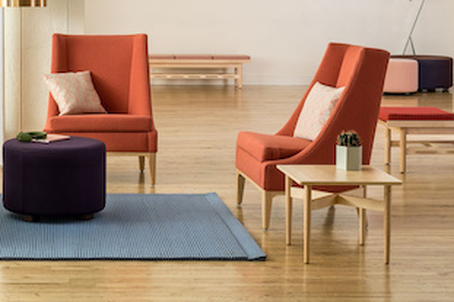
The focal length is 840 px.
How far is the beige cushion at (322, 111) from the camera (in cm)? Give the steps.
Opposite edges: (329, 86), (300, 138)
Real size ≈ 33.1 cm
Size in pixels = √((329 - 300)² + (138 - 86)²) = 60 px
Distance from the camera = focal length · real size / size in pixels = 840 · 33.1 / 60 = 463.4 cm
